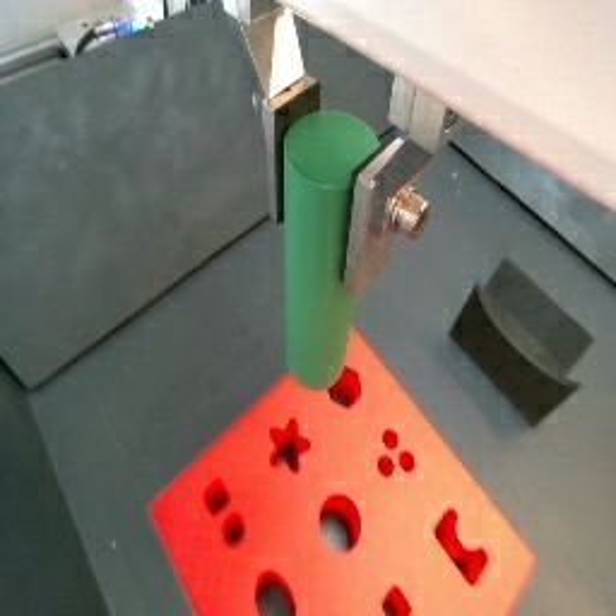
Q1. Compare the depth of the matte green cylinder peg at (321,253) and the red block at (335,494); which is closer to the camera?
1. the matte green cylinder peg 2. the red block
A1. 1. the matte green cylinder peg

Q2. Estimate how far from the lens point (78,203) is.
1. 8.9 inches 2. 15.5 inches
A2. 2. 15.5 inches

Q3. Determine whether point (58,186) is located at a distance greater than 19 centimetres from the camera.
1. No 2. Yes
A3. 2. Yes

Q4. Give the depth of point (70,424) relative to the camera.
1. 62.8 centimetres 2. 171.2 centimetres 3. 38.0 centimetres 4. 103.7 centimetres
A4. 3. 38.0 centimetres

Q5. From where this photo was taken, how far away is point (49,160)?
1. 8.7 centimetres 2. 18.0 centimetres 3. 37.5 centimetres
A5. 3. 37.5 centimetres

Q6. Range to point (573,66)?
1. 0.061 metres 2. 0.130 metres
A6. 1. 0.061 metres

